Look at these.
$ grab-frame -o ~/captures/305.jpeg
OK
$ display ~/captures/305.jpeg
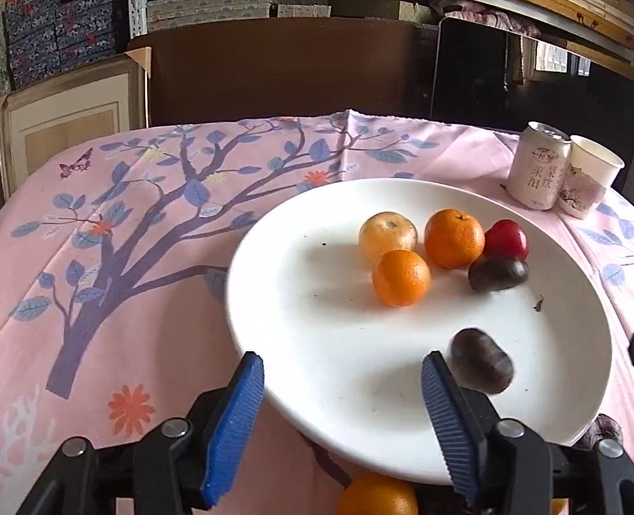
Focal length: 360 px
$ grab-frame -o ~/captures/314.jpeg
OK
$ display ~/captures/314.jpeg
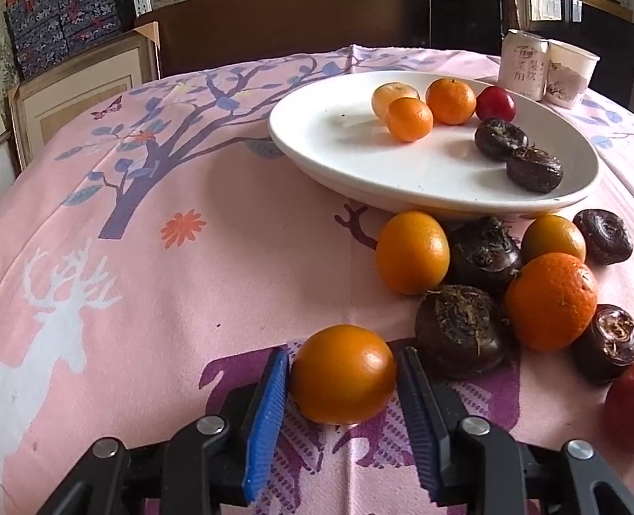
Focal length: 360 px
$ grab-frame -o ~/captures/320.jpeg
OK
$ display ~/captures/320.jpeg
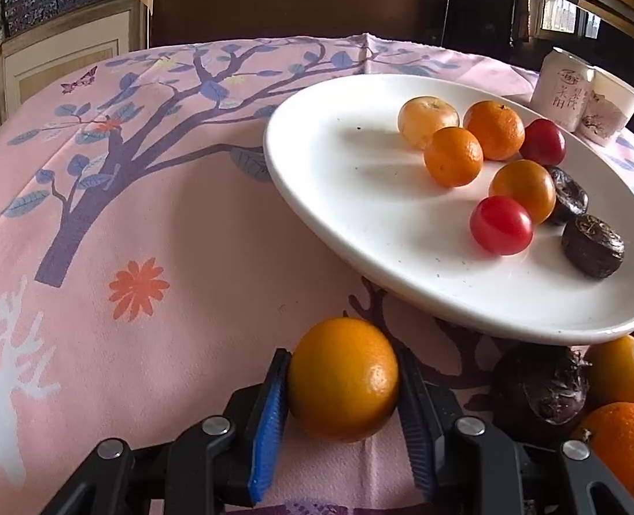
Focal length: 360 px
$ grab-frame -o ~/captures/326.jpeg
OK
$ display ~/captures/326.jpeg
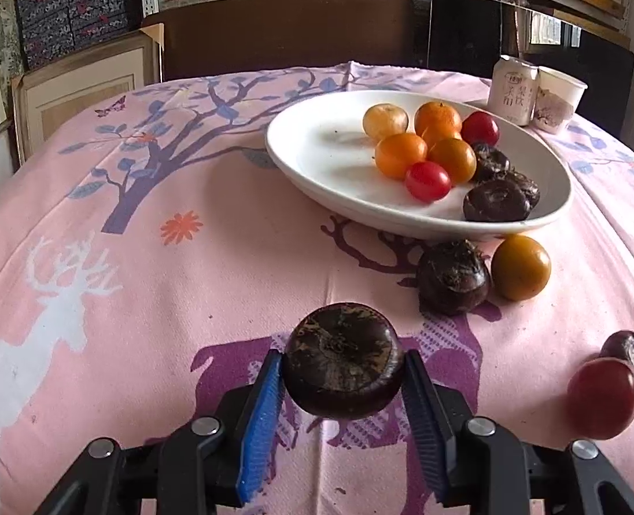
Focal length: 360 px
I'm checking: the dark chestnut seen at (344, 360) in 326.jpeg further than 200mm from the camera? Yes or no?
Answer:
No
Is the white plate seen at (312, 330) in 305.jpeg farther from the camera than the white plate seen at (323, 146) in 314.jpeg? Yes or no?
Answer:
No
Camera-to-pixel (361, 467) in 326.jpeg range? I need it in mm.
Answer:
124mm
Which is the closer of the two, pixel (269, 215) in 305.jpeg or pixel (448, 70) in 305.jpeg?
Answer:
Pixel (269, 215) in 305.jpeg
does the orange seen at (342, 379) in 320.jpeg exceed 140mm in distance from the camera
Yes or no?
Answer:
No
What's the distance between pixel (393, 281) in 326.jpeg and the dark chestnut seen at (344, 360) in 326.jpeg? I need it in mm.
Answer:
97mm
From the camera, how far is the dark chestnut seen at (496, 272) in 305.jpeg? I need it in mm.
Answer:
218mm
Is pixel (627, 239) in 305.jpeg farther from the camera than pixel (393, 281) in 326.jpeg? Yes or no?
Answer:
Yes
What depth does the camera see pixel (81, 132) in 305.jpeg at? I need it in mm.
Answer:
902mm
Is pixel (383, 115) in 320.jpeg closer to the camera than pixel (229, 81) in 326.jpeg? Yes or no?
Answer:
Yes
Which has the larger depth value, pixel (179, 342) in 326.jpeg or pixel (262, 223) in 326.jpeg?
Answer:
Pixel (262, 223) in 326.jpeg
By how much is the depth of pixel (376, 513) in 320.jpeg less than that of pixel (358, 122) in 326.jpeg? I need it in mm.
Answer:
253mm
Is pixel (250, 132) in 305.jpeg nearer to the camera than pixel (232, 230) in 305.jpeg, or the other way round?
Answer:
Pixel (232, 230) in 305.jpeg
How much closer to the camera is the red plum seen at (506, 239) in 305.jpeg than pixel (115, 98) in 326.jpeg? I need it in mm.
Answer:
271mm
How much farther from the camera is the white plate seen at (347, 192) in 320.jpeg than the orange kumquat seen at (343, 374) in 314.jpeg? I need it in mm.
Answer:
82mm
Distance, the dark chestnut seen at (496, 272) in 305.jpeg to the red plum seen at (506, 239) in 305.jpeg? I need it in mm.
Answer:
38mm
